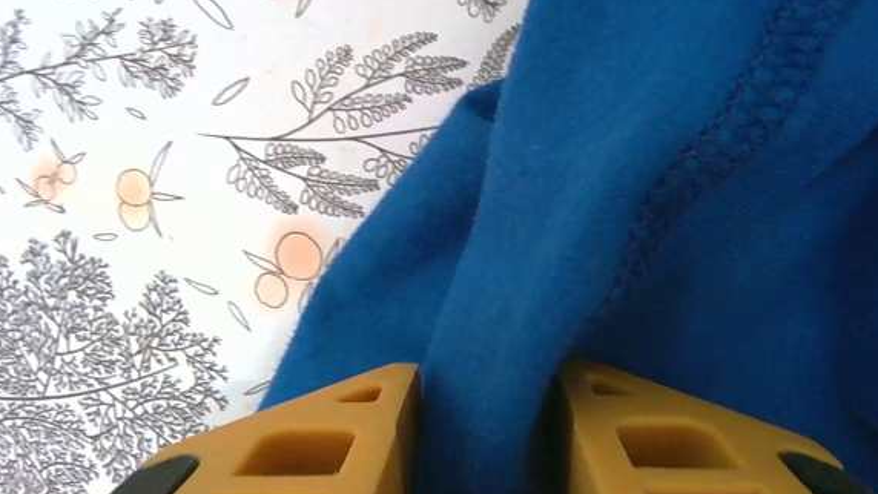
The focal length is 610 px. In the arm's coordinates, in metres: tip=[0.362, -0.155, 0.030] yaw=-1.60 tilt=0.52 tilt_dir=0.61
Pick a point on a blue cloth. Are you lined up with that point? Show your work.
Blue cloth: pixel (706, 189)
Where the gripper would land: (486, 390)
Offset right in the picture ≈ 0.032 m
Offset up in the picture ≈ 0.032 m
Picture right, in the arm's axes = (cos(yaw), sin(yaw)) = (cos(-1.60), sin(-1.60)) = (-0.029, -1.000)
Picture up, in the arm's axes = (-sin(yaw), cos(yaw)) = (1.000, -0.029)
Move = offset right · picture right + offset up · picture up = 0.032 · (-0.029, -1.000) + 0.032 · (1.000, -0.029) = (0.031, -0.033) m
Target = tip + move = (0.362, -0.155) + (0.031, -0.033) = (0.393, -0.188) m
Distance to move = √(0.031² + (-0.033)²) = 0.045 m
Lined up (within 0.02 m)? 0.045 ≥ 0.02, so no
